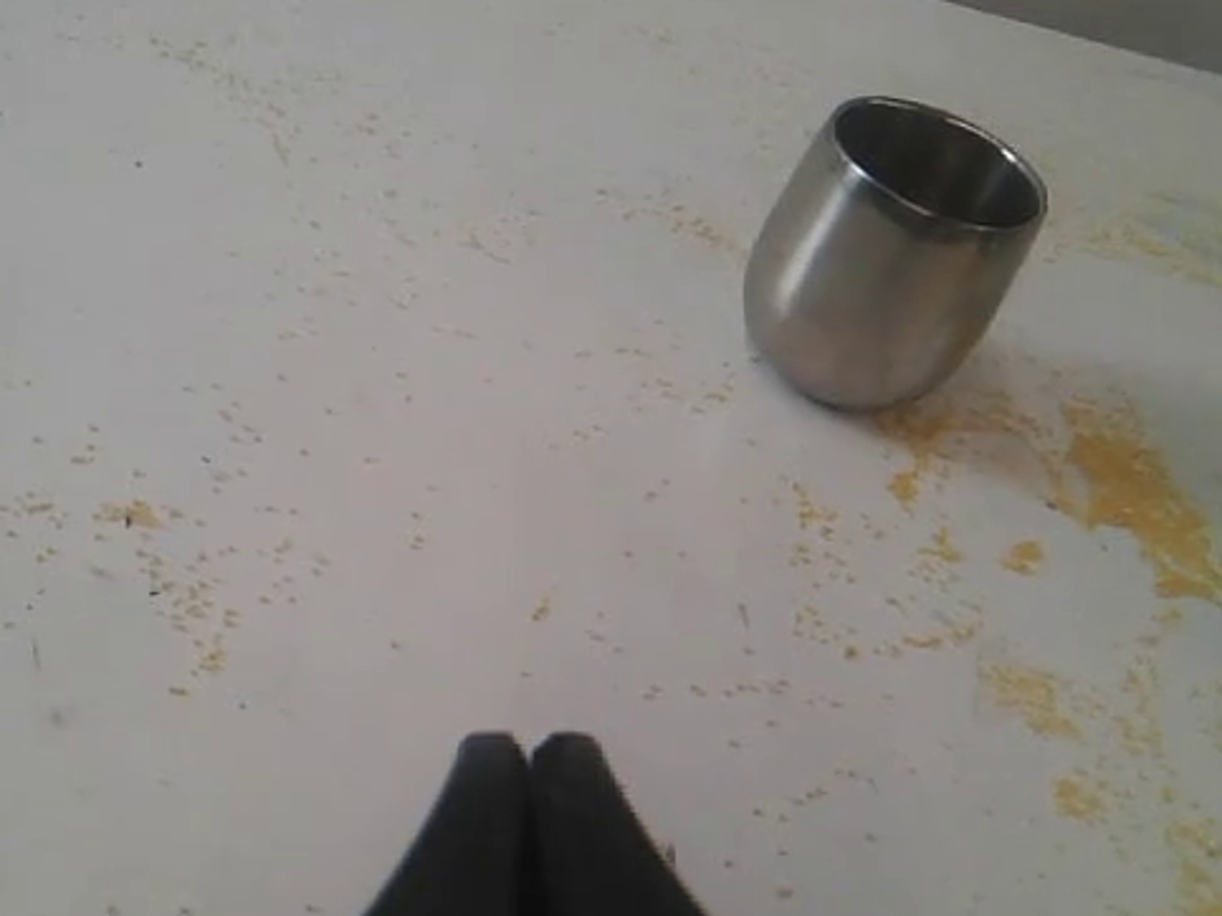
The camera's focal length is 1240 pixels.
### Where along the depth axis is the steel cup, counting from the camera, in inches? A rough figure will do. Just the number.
13

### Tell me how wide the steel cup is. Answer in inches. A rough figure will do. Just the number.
3

